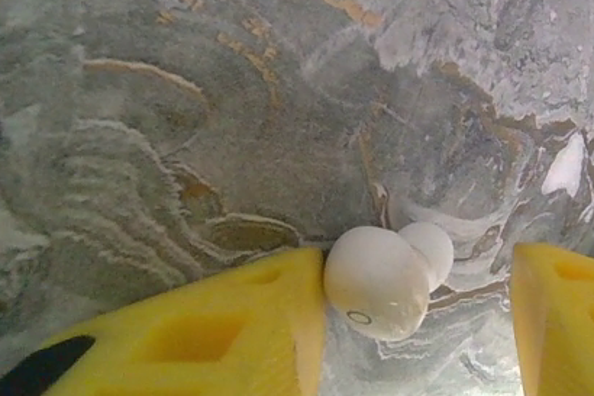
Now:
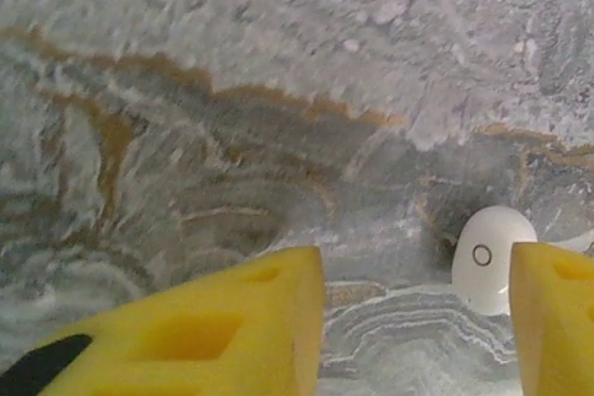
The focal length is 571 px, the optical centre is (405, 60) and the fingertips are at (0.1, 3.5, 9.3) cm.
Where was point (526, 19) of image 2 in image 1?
out of view
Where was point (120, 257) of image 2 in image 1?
out of view
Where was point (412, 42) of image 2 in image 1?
out of view
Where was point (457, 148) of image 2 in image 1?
[414, 78]
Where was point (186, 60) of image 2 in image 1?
out of view
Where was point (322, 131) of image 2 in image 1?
[296, 0]
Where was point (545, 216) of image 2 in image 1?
[462, 187]
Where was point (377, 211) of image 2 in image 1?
[320, 129]
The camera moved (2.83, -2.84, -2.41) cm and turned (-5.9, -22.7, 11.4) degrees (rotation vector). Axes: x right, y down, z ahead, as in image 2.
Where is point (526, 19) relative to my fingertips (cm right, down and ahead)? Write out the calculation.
Same point in image 1: out of view, so can't triangulate
Depth by eye: about 11.4 cm
Right of the camera = (x - centre x) * depth / focal length = (526 - 405) * 11.4 / 571 = 2.4 cm
Down from the camera = (y - centre y) * depth / focal length = (19 - 60) * 11.4 / 571 = -0.8 cm
Offset = (right, down, depth) - fingertips = (2.4, -0.8, 11.4) - (0.1, 3.5, 9.3) = (2.3, -4.3, 2.1) cm
Between the fingers? no
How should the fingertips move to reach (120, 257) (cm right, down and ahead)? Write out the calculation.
Same point in image 1: out of view, so can't triangulate
Depth by eye: about 9.0 cm
Right of the camera = (x - centre x) * depth / focal length = (120 - 405) * 9.0 / 571 = -4.5 cm
Down from the camera = (y - centre y) * depth / focal length = (257 - 60) * 9.0 / 571 = 3.1 cm
Offset = (right, down, depth) - fingertips = (-4.5, 3.1, 9.0) - (0.1, 3.5, 9.3) = (-4.6, -0.4, -0.3) cm
Between the fingers? maybe
